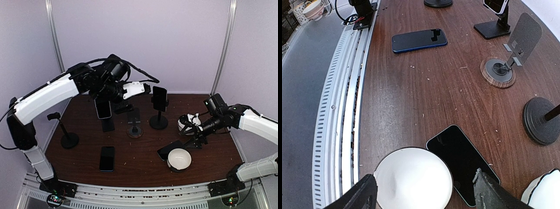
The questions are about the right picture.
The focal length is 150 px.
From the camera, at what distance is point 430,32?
38.9cm

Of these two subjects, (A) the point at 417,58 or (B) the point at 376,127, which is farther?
(A) the point at 417,58

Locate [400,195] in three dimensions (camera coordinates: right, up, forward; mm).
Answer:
(-31, -127, 174)

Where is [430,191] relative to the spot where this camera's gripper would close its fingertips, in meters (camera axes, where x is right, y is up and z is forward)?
(0.009, -0.063, 0.081)

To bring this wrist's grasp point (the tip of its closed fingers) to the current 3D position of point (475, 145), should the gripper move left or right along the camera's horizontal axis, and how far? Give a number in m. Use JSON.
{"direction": "right", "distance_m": 0.095}

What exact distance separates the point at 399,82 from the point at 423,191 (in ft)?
0.756

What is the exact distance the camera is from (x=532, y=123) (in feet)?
0.803

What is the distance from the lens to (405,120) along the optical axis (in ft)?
0.942

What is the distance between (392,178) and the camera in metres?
0.185

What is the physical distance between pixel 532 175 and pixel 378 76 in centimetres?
40.6

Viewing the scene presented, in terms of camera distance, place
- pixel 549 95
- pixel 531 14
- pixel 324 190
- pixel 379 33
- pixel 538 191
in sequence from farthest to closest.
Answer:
1. pixel 531 14
2. pixel 379 33
3. pixel 549 95
4. pixel 324 190
5. pixel 538 191

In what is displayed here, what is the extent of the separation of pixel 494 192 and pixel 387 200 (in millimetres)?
167

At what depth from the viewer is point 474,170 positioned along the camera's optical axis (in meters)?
0.228

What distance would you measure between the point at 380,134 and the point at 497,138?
22.7 centimetres

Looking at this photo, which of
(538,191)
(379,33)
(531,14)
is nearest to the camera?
(538,191)

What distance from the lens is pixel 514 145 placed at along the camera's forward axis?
9.64 inches

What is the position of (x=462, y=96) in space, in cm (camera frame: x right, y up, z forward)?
(8.3, 1.5, 30.1)

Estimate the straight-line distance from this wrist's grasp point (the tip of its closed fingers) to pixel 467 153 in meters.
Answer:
0.173

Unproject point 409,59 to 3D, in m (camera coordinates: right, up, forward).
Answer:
(-0.034, 0.108, 0.356)

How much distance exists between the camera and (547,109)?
251 mm

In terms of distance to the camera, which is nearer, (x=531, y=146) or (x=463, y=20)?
(x=531, y=146)

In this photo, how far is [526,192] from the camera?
0.609 ft

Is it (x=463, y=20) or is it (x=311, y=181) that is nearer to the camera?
(x=311, y=181)

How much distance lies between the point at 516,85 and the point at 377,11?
559 millimetres

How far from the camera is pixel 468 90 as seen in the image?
30.5 centimetres

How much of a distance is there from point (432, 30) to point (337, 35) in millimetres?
358

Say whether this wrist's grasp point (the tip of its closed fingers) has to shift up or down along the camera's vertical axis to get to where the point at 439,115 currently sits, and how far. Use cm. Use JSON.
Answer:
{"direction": "up", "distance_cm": 3.1}
